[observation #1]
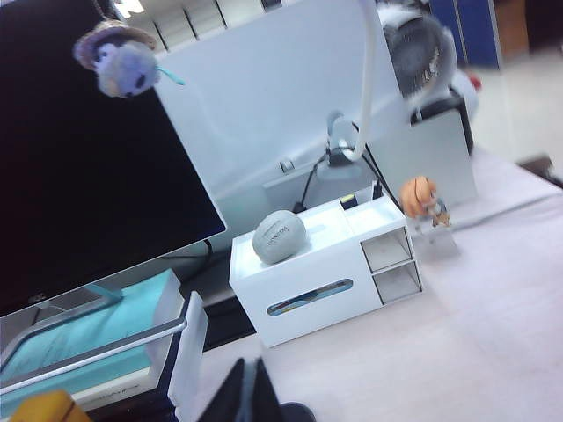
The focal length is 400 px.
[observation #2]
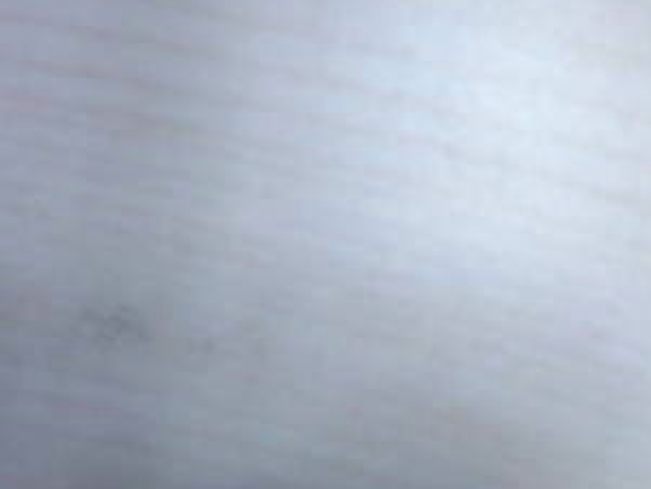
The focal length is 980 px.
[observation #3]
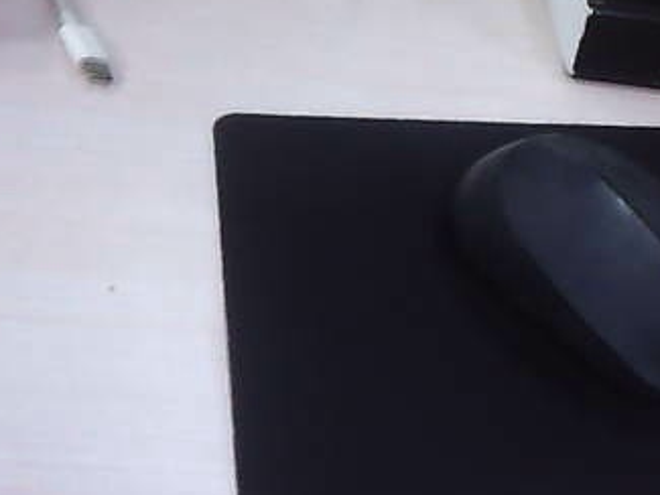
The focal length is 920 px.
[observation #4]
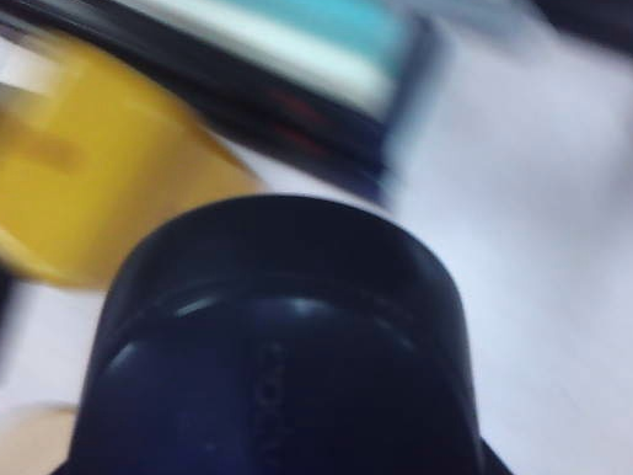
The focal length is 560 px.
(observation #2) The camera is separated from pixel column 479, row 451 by 9.9 cm.
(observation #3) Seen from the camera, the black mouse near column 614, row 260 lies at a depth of 23.3 cm.
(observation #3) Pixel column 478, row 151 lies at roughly 31.3 cm from the camera.
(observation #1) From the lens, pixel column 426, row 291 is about 54.1 cm away.
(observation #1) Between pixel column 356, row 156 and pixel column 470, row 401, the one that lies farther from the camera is pixel column 356, row 156.
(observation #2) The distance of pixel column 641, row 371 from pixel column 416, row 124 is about 3.4 cm.
